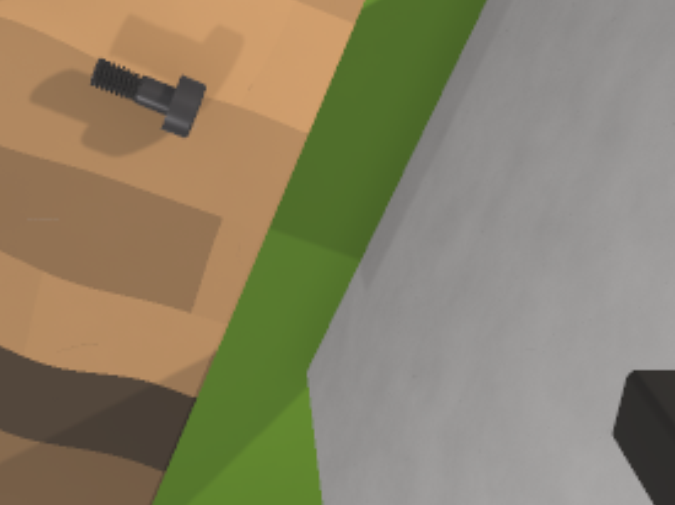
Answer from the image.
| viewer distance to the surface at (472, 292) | 0.669m |
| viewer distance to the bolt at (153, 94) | 0.277m |
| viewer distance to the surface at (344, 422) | 0.864m |
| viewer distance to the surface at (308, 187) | 0.959m |
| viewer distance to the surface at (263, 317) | 1.035m |
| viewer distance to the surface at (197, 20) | 0.283m |
